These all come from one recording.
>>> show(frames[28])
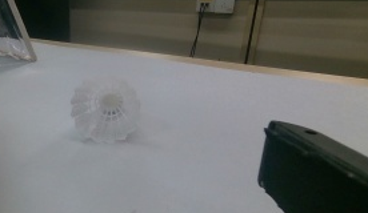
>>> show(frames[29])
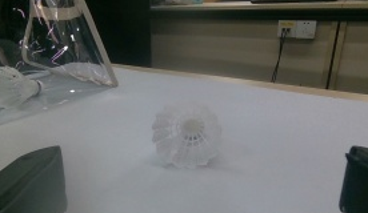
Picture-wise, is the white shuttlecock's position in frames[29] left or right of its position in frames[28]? right
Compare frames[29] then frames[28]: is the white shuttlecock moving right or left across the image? left
